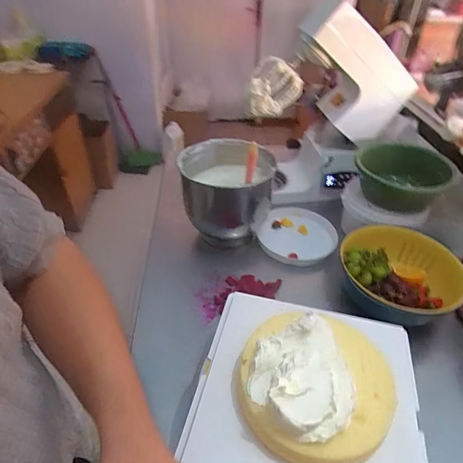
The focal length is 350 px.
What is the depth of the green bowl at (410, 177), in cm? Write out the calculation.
Edge pixels: (359, 177), (453, 177)
True span: about 23.4 cm
Span in the image = 453 - 359 = 94 px
Distance = focal length * true span / span in the image = 350 * 23.4 / 94 = 87.1 cm
